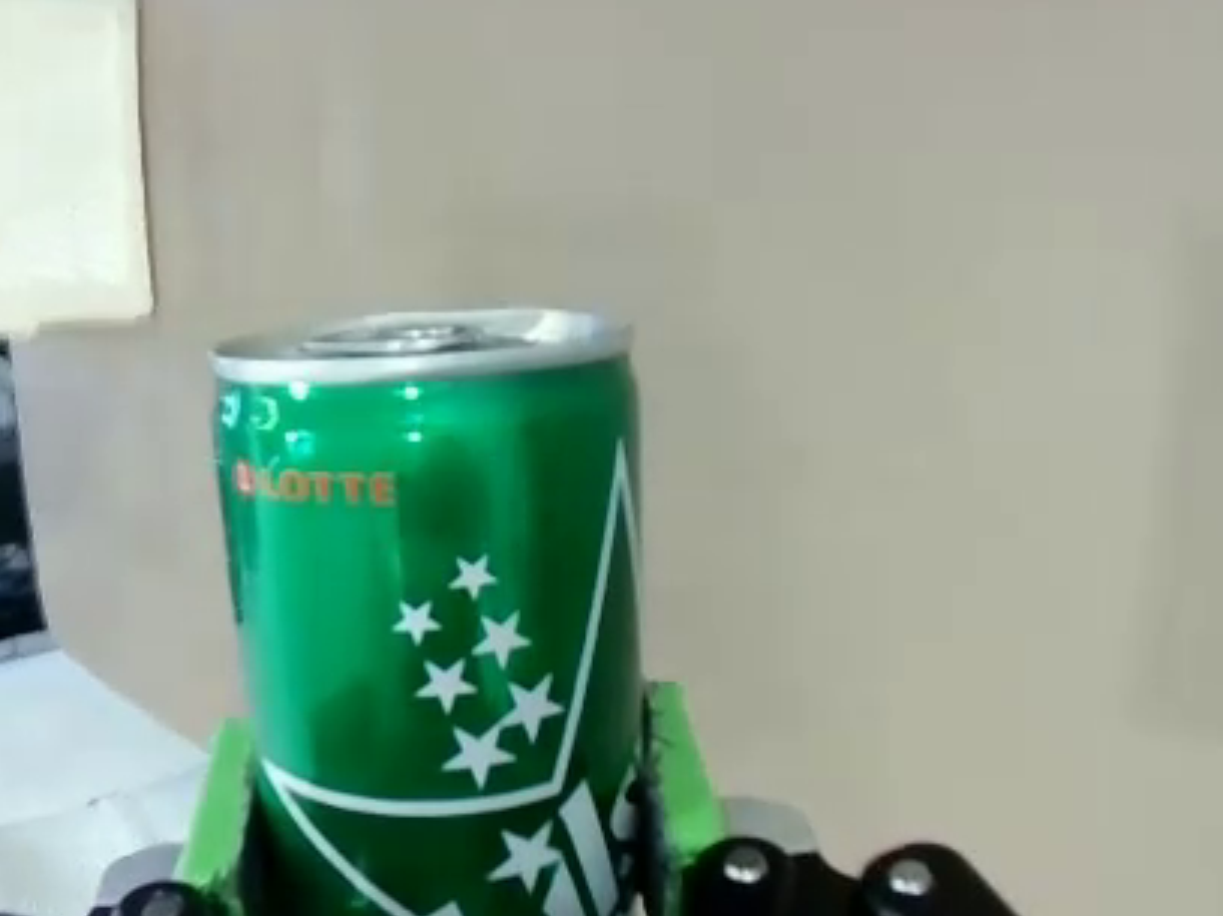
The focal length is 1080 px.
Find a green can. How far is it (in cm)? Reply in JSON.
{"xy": [428, 470], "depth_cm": 10.5}
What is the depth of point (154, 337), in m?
0.759
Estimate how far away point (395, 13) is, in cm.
49.8
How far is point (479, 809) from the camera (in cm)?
11.3
